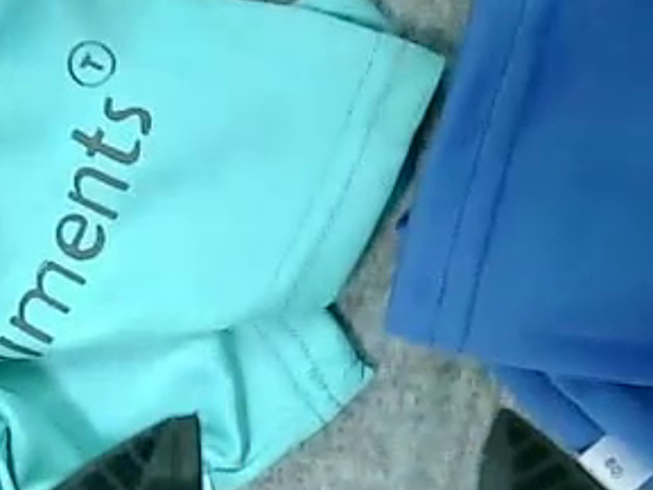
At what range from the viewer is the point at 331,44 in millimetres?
241

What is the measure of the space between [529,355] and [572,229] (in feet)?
0.10

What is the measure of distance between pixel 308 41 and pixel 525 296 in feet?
0.26

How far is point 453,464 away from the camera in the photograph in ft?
0.86

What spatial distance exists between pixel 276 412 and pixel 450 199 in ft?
0.23

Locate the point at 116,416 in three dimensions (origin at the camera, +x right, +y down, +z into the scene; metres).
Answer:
(-0.055, 0.045, 0.261)

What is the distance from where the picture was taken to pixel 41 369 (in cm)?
26.0

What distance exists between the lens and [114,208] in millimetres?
249

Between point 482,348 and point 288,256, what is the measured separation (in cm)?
5.1

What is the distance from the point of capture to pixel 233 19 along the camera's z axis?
244 millimetres

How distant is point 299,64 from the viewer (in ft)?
0.80

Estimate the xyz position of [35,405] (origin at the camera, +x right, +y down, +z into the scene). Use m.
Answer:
(-0.075, 0.041, 0.256)

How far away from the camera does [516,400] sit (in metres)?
0.26

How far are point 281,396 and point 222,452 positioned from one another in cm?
2.1

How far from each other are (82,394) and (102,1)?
10.0 centimetres

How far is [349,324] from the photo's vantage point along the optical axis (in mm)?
261

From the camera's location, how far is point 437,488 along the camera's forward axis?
26.2 centimetres

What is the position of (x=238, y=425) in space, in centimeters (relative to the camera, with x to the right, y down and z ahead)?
(-2.2, 4.6, 25.4)
